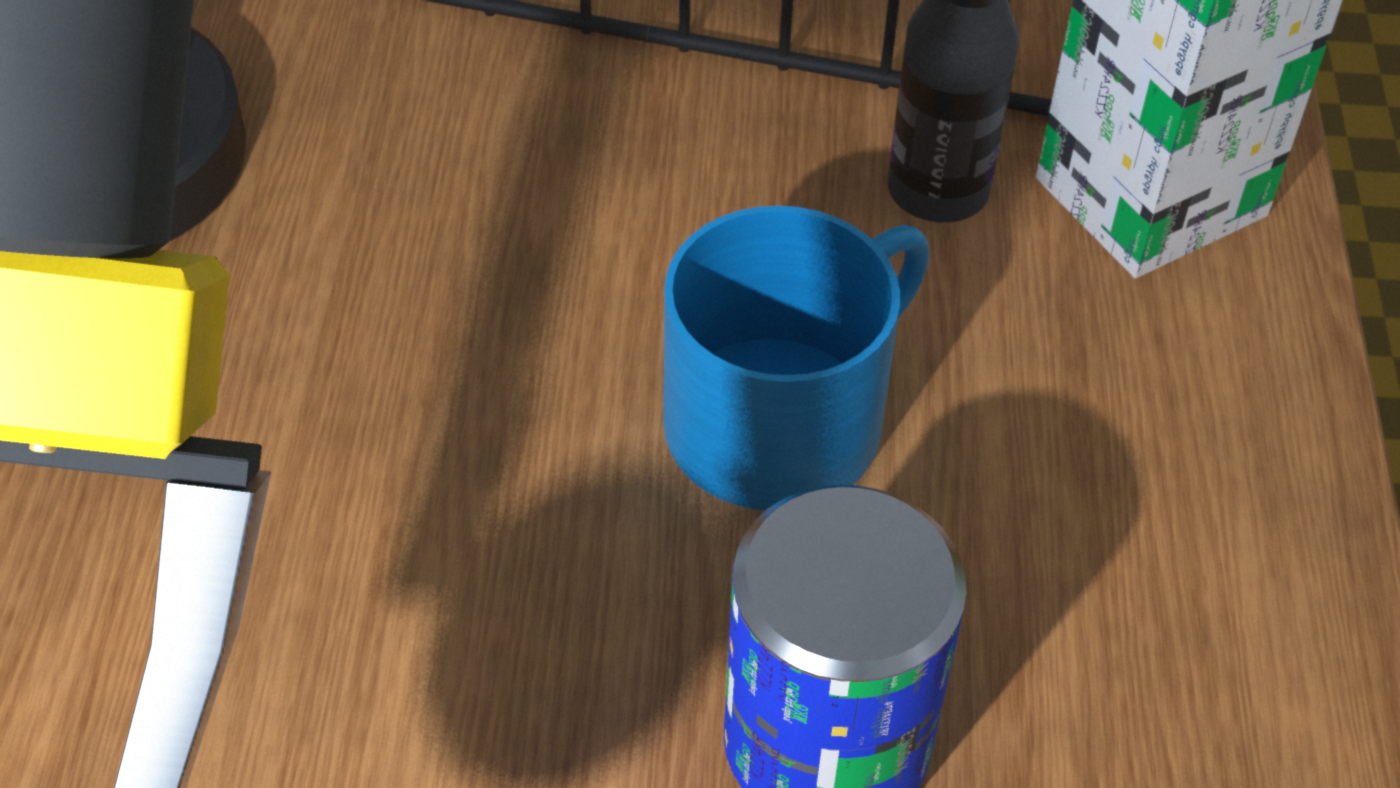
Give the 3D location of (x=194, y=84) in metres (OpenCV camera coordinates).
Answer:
(-0.222, -0.136, 0.872)

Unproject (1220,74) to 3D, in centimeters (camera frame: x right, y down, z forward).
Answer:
(20.3, -12.5, 77.6)

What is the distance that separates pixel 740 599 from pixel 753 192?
0.304 metres

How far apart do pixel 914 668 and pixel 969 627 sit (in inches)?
5.43

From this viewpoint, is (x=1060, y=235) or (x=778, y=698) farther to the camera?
(x=1060, y=235)

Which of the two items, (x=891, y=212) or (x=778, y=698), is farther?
(x=891, y=212)

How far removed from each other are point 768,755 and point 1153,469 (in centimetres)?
22.5

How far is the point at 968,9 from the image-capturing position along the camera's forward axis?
0.795 m

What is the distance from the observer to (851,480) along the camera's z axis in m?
0.781

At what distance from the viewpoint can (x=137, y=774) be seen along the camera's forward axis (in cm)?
39.6

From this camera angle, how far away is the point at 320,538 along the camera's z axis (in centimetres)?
76.4

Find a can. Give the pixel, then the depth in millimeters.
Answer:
(840, 641), 611 millimeters

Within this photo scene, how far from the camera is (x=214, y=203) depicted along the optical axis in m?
0.866

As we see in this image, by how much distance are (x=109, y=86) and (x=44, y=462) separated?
2.97 inches

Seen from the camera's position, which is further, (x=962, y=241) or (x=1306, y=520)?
(x=962, y=241)

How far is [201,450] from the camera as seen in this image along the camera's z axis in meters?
0.394

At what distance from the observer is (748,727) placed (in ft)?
2.168

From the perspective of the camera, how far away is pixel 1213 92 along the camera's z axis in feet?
2.568
